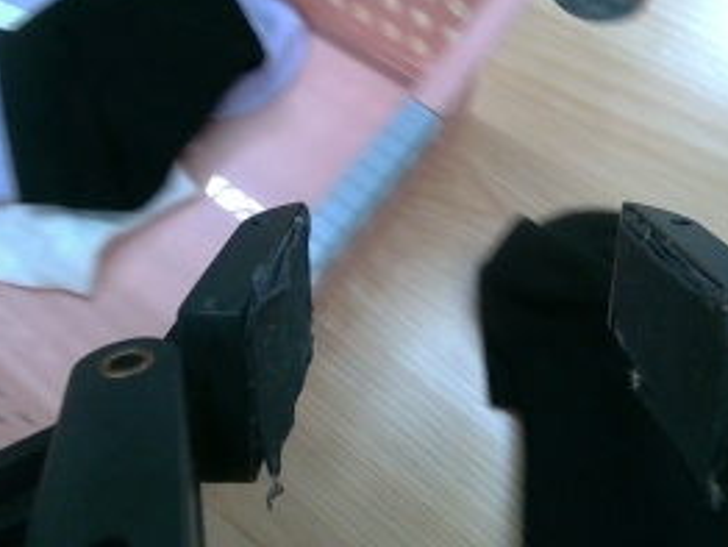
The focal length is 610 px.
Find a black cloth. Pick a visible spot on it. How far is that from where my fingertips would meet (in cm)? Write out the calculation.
Where the fingertips would meet: pixel (458, 248), depth ≈ 11.2 cm
Black cloth: pixel (123, 65), depth ≈ 24.4 cm
Forward = object depth - fingertip depth = 24.4 - 11.2 = 13.2 cm
Right of the fingertips ≈ -12.5 cm
Down from the fingertips ≈ -6.6 cm
Straight-line distance = √(forward² + right² + down²) = √(13.2² + (-12.5)² + (-6.6)²) = 19.3 cm
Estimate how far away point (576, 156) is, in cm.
25.7
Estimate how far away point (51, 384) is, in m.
0.22
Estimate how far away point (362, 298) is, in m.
0.23
